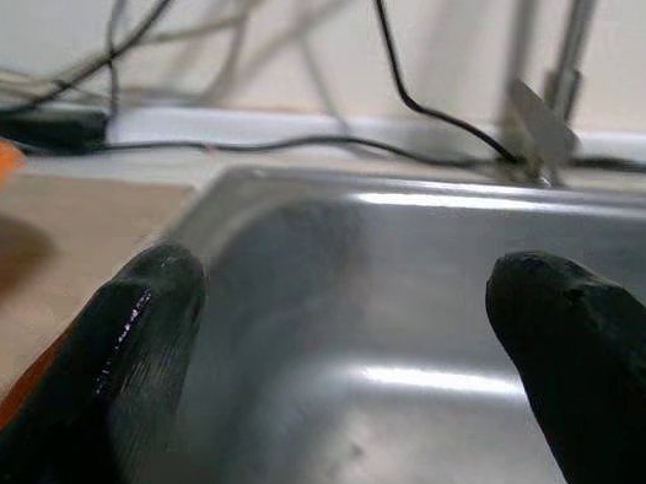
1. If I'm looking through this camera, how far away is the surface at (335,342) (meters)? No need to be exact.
0.42m
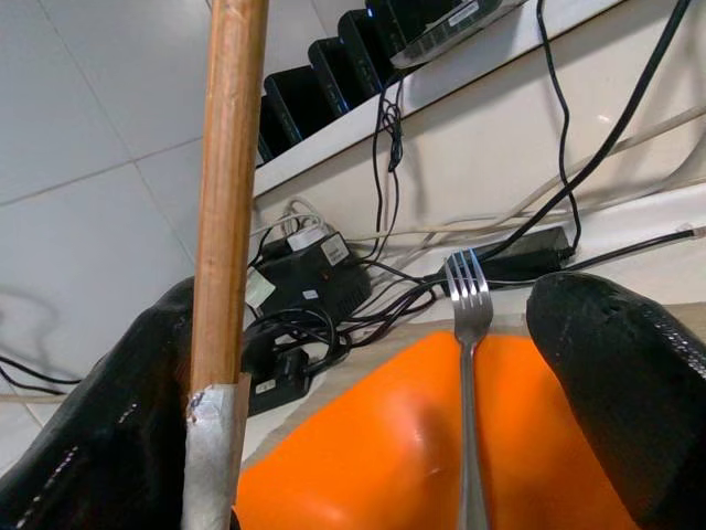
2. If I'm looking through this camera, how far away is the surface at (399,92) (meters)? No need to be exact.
0.48m
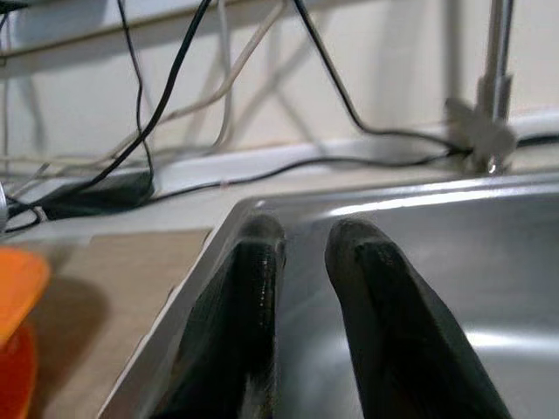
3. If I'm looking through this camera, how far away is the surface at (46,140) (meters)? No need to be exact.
0.49m
